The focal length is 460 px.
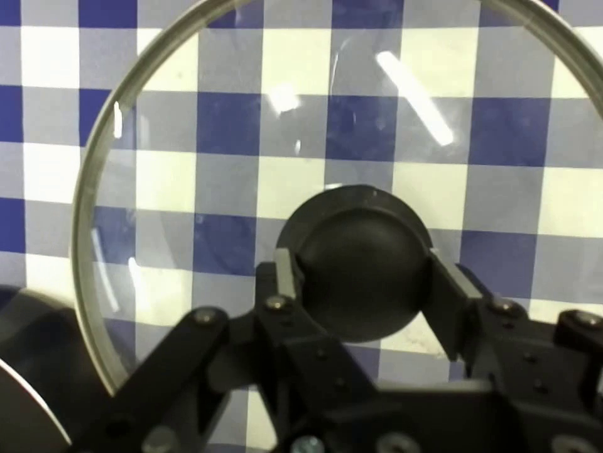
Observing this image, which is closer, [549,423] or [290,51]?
[549,423]

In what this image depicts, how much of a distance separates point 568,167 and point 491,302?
0.193m

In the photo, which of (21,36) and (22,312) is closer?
(22,312)

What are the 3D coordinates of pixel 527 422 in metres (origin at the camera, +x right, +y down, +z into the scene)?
(0.038, 0.033, 0.080)

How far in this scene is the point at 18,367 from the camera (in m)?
0.228

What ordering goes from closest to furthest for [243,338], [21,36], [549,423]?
[549,423]
[243,338]
[21,36]

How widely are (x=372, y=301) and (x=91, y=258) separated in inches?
5.59

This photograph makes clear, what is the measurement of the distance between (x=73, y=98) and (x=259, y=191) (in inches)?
5.89

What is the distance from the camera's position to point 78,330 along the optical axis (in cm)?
29.0

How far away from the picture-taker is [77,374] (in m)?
0.258

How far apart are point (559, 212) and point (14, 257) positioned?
374mm

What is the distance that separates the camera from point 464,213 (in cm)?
29.2

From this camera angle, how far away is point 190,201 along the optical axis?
309 mm

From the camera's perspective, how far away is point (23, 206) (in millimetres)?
329

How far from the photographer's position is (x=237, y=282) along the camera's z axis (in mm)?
312

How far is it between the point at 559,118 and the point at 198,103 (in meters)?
0.222

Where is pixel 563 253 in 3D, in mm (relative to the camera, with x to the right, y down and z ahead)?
(157, 17, 289)

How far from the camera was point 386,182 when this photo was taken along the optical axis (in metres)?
0.296

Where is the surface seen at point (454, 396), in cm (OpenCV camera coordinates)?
(3.1, 3.5, 9.7)

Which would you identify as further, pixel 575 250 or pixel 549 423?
pixel 575 250

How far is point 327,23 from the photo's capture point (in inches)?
11.45

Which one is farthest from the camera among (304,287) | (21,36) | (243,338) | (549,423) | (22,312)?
(21,36)

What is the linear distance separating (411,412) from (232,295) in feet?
0.766
